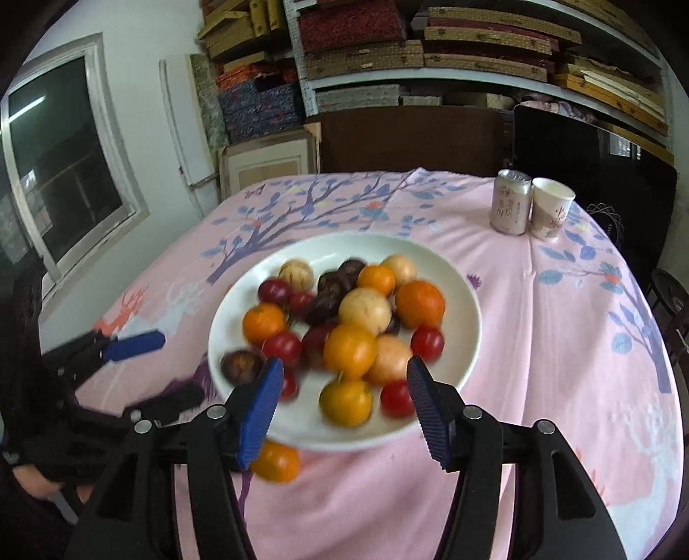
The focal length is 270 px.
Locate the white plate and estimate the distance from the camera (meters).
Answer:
(465, 302), 0.228 meters

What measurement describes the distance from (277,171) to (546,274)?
4.173 feet

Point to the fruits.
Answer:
(353, 328)

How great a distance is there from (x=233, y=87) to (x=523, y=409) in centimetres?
178.7

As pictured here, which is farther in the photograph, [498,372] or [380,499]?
[498,372]

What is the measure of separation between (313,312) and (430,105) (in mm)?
1086

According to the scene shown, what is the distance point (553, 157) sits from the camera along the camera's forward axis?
69.3 centimetres

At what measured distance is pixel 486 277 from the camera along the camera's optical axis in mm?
288

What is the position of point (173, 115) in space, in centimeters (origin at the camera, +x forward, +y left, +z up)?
(94.7, 92.4, 95.5)

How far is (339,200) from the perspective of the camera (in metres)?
0.51

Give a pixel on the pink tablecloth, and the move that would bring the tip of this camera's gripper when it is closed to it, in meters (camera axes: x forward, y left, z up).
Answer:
(538, 345), offset (0.074, -0.185, -0.013)

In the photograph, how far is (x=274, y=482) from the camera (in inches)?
6.28

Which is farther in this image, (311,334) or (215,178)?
(215,178)

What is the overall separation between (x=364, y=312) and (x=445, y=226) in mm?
258

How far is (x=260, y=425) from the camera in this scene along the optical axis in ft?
0.27

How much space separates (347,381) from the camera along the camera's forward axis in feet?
0.58

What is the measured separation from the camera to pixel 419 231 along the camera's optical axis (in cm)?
38.4

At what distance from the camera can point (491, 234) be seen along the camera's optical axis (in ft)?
1.17

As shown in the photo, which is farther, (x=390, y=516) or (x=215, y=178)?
(x=215, y=178)

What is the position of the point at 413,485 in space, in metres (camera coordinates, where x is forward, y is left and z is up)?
(0.146, -0.047, -0.134)
